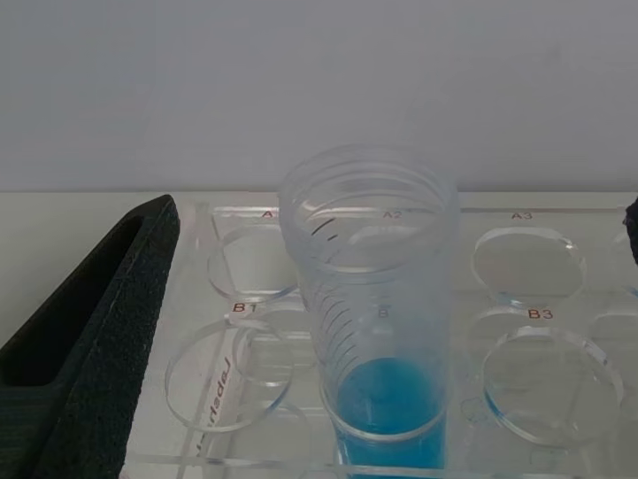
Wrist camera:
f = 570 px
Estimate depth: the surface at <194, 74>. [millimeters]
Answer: 268 mm
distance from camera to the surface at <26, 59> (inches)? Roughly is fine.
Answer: 11 in
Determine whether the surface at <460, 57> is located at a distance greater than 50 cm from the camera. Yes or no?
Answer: no
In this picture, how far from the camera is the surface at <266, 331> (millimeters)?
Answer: 255 mm
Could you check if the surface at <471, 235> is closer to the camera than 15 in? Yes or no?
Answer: yes
